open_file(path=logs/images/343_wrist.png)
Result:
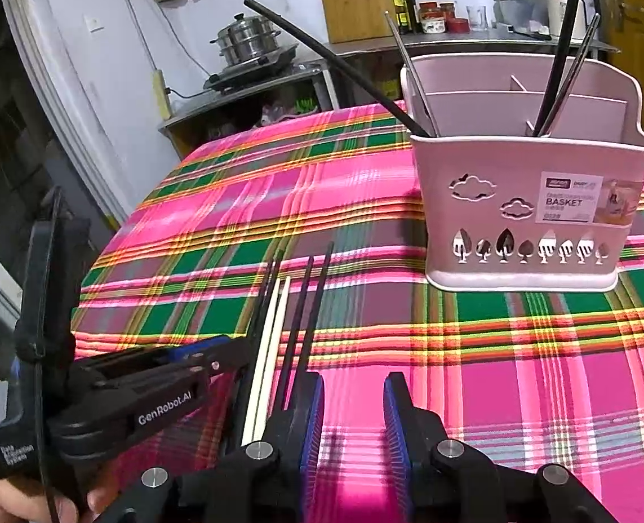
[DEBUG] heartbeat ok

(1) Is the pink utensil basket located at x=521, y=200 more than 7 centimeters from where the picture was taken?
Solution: yes
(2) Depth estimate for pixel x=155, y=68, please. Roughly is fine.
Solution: 123 centimeters
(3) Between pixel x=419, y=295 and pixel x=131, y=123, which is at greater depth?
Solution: pixel x=131, y=123
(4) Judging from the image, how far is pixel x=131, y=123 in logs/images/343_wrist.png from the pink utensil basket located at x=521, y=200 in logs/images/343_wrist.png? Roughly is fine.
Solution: 145 centimeters
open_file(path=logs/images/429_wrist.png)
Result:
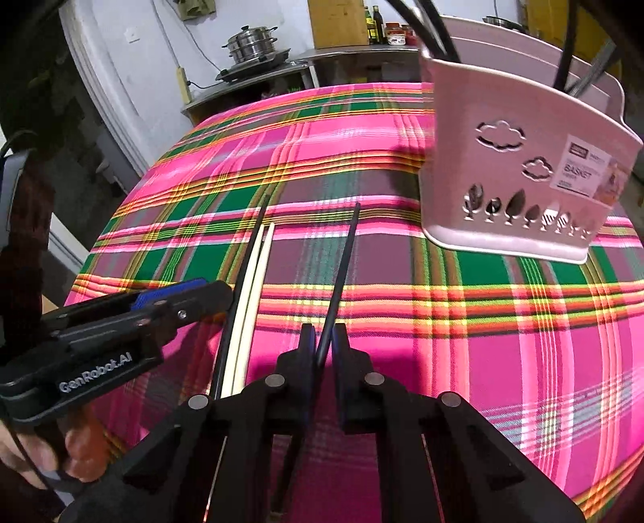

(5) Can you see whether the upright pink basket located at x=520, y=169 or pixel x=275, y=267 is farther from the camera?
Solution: pixel x=275, y=267
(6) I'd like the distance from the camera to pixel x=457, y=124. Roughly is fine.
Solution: 8 centimeters
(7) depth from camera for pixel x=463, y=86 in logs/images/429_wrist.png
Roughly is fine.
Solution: 7 centimeters
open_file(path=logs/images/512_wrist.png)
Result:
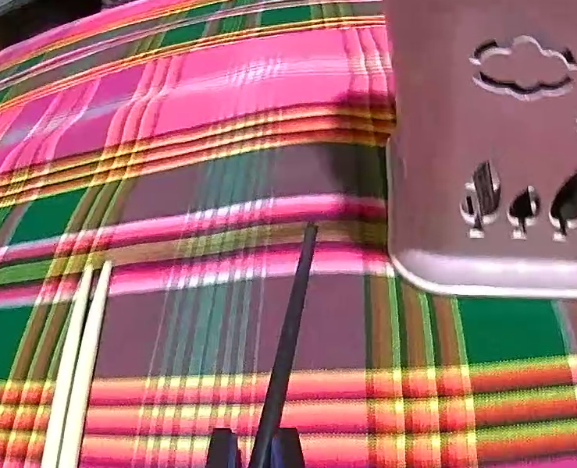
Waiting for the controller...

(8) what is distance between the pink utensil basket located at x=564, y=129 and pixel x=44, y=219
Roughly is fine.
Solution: 23 centimeters
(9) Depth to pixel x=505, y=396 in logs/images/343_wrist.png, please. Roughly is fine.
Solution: 16 centimeters
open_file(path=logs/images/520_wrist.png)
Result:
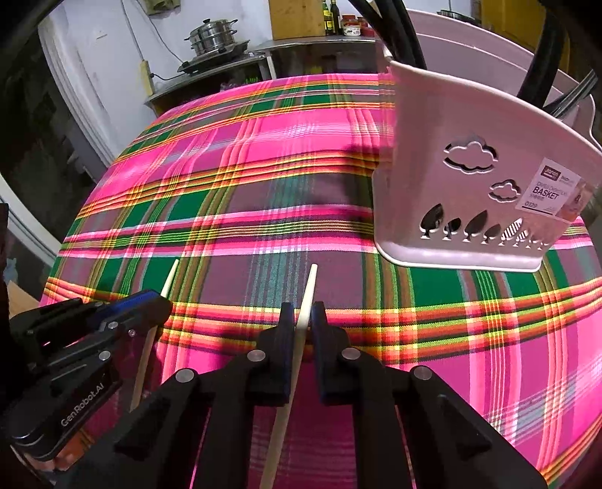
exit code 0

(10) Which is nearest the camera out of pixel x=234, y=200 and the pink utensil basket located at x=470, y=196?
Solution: the pink utensil basket located at x=470, y=196
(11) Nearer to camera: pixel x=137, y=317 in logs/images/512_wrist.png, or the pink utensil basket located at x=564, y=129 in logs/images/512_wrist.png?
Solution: the pink utensil basket located at x=564, y=129 in logs/images/512_wrist.png
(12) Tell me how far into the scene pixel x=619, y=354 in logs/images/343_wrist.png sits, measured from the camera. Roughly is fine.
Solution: 15 centimeters
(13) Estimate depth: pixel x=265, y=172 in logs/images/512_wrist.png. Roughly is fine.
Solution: 21 centimeters
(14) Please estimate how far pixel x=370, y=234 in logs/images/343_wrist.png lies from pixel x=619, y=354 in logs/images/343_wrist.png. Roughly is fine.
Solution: 22 centimeters
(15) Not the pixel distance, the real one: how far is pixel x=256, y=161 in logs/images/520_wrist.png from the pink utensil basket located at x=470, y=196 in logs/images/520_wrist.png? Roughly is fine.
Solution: 19 centimeters
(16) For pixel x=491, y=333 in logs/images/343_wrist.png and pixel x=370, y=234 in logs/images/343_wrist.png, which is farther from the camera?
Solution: pixel x=370, y=234 in logs/images/343_wrist.png
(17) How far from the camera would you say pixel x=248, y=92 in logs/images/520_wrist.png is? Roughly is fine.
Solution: 37 centimeters
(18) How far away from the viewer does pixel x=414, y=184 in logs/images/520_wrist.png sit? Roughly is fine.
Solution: 9 centimeters
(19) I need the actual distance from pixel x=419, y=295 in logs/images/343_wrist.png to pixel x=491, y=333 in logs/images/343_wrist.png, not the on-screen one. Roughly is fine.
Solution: 6 centimeters
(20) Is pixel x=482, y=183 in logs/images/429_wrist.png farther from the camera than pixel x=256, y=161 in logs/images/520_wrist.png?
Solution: no
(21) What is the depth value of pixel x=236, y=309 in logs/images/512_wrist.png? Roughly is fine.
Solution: 16 centimeters
